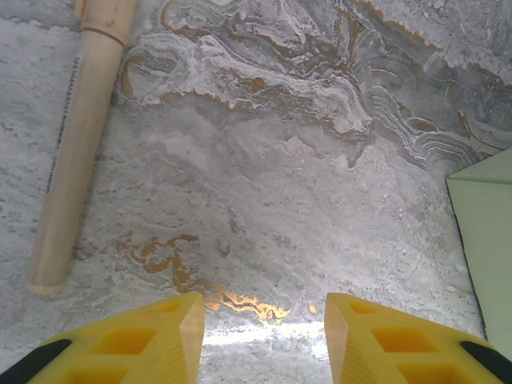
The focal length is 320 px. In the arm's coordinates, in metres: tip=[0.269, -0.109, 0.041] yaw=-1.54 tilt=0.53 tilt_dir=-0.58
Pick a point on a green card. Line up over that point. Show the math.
Green card: at (488, 239)
Going straight down, the gripper lands at: (239, 281)
Error right in the image ≈ 0.108 m
Error up in the image ≈ 0.012 m
Image right, in the arm's axes = (cos(yaw), sin(yaw)) = (cos(-1.54), sin(-1.54)) = (0.031, -1.000)
Image up, in the arm's axes = (-sin(yaw), cos(yaw)) = (1.000, 0.031)
Move = error right * image right + error up * image up = 0.108 * (0.031, -1.000) + 0.012 * (1.000, 0.031) = (0.015, -0.108) m
Goal = tip + move = (0.269, -0.109) + (0.015, -0.108) = (0.284, -0.217) m
Distance to move = sqrt(0.015^2 + (-0.108)^2) = 0.109 m
Lined up to begin with (within 0.02 m)? 0.109 >= 0.02, so no
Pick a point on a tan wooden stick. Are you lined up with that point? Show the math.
Tan wooden stick: at (77, 152)
Going straight down, the gripper lands at: (239, 281)
Error right in the image ≈ -0.053 m
Error up in the image ≈ 0.047 m
Image right, in the arm's axes = (cos(yaw), sin(yaw)) = (cos(-1.54), sin(-1.54)) = (0.031, -1.000)
Image up, in the arm's axes = (-sin(yaw), cos(yaw)) = (1.000, 0.031)
Move = error right * image right + error up * image up = -0.053 * (0.031, -1.000) + 0.047 * (1.000, 0.031) = (0.045, 0.054) m
Goal = tip + move = (0.269, -0.109) + (0.045, 0.054) = (0.314, -0.055) m
Distance to move = sqrt(0.045^2 + 0.054^2) = 0.070 m
Lined up (within 0.02 m)? 0.070 >= 0.02, so no
